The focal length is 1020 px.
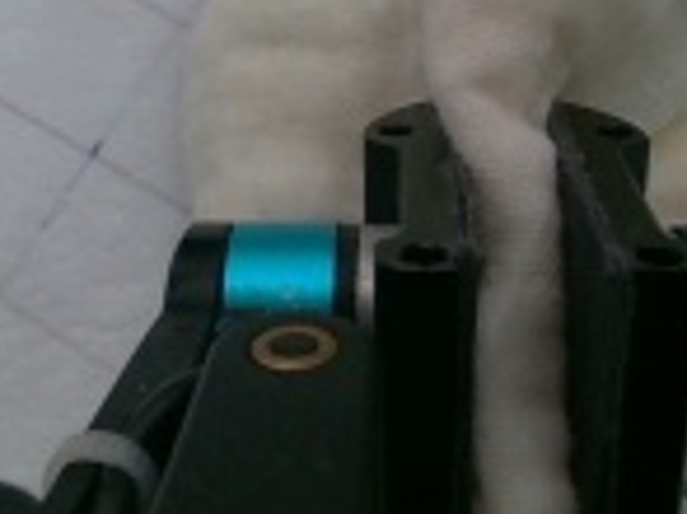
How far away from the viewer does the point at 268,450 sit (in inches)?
2.40

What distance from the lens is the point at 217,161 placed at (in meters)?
0.11

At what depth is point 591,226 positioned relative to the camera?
79mm

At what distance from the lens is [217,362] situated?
0.07 m

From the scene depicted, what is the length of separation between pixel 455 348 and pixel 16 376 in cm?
6.4

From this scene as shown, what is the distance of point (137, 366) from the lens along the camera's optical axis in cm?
7.5

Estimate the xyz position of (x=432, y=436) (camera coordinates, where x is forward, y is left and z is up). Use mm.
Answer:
(77, -7, -13)

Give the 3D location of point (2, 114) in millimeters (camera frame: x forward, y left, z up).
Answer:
(126, 42, 18)

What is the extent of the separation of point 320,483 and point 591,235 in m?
0.03

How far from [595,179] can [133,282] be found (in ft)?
0.19

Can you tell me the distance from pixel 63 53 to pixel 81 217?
2.2cm

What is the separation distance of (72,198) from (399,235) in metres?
0.06

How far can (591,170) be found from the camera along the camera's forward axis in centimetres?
8.4

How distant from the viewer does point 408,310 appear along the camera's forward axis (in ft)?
0.24

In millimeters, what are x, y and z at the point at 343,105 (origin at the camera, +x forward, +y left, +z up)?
(102, 0, 15)

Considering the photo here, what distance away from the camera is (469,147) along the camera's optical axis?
9.1 centimetres

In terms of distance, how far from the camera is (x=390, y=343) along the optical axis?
0.07m
